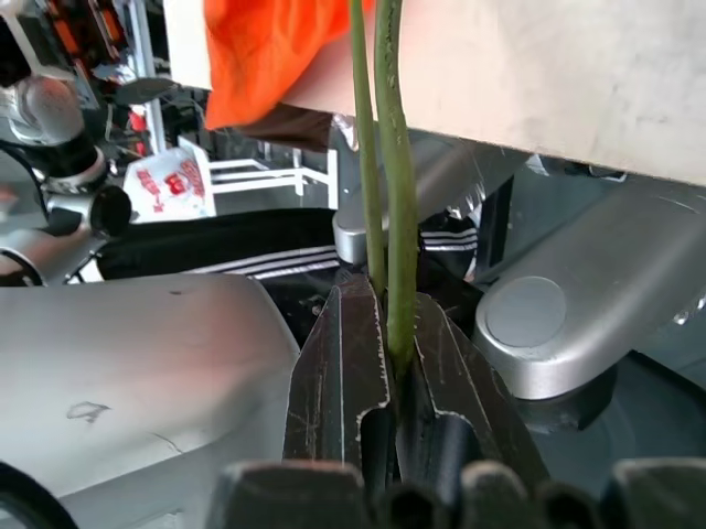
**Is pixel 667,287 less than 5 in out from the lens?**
no

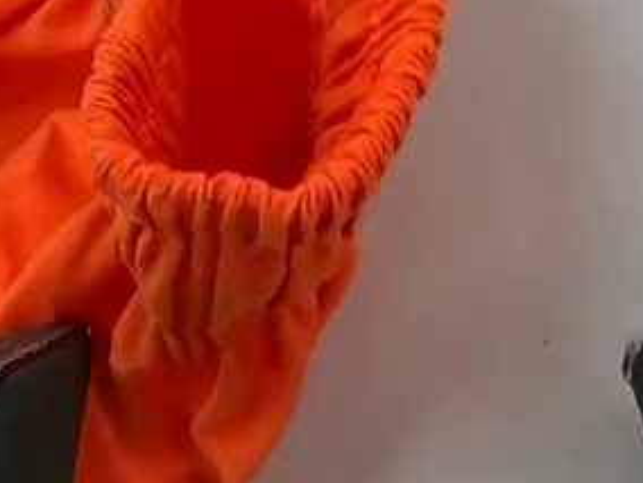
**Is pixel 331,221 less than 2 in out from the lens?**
no

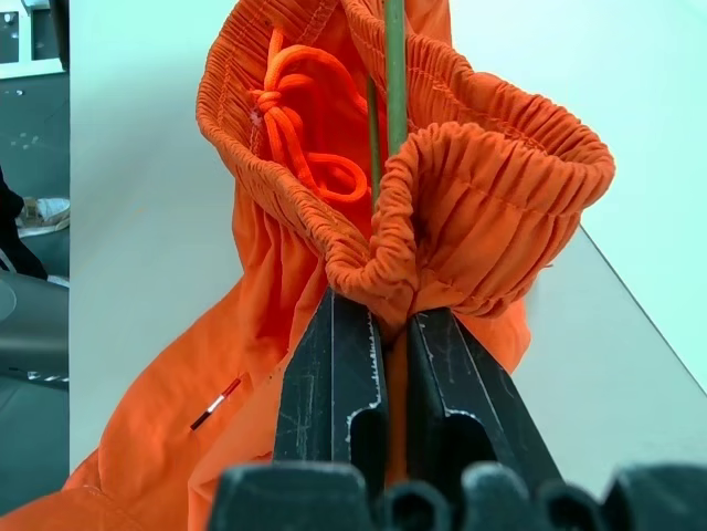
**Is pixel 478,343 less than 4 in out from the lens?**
yes

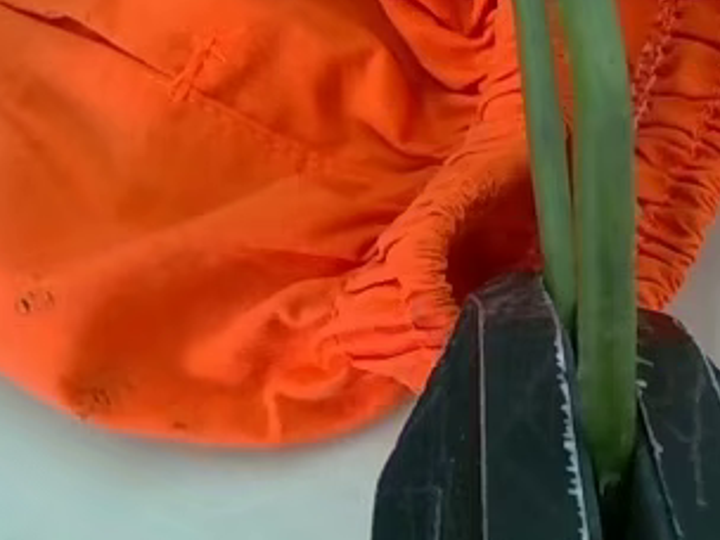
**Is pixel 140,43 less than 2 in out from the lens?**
no

